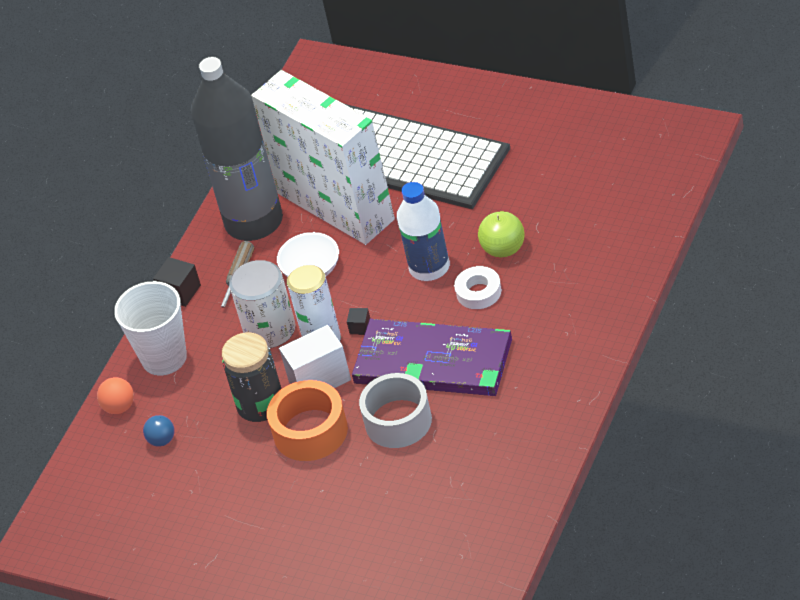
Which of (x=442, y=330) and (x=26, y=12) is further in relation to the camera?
(x=26, y=12)

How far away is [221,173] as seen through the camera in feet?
13.21

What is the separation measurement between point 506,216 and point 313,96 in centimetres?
32.1

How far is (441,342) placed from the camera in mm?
3908

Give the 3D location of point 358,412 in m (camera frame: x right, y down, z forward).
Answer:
(-0.057, 0.153, 3.873)

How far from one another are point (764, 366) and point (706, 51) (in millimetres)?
815

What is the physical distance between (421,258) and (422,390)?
0.24m

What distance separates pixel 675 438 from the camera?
4.89 m

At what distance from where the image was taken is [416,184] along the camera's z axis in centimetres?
392.8

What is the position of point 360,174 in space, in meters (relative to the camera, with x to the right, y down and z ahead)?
(-0.056, -0.176, 3.996)

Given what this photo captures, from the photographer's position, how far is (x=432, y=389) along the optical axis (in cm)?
387.6

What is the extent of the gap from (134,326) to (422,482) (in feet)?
1.61

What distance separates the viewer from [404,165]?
4.15m

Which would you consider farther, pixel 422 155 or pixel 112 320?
pixel 112 320

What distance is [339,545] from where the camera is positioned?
372.5 cm

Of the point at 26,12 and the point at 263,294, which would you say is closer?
the point at 263,294

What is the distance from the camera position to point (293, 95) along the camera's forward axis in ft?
13.18
